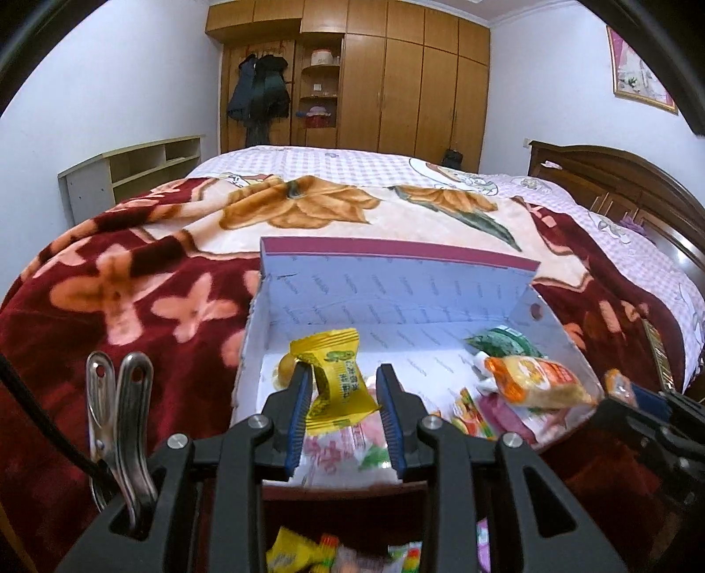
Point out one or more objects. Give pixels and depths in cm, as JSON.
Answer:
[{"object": "yellow crinkled candy wrapper", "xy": [336, 379], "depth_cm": 10.7}]

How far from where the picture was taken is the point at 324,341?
0.397 ft

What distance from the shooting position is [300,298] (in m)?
0.24

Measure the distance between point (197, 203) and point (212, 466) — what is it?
440 millimetres

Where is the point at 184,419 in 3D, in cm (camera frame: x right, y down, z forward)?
(-11.3, 8.5, 15.8)

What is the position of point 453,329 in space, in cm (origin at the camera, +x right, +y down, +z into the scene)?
(11.8, 2.9, 26.4)

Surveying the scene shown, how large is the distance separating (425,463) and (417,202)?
2.077 ft

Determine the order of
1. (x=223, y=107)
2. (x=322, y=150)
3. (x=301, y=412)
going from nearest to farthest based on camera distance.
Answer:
1. (x=301, y=412)
2. (x=322, y=150)
3. (x=223, y=107)

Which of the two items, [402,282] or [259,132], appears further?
[259,132]

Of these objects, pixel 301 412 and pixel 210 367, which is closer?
pixel 301 412

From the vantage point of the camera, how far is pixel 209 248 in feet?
1.20

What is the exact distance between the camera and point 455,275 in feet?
0.77

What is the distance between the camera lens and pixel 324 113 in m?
2.37

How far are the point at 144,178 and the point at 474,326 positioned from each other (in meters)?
1.64

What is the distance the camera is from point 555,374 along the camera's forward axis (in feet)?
0.49

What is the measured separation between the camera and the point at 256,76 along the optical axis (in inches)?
82.84

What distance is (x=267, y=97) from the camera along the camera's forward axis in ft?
7.37

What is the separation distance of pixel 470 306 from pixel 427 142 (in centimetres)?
278.5
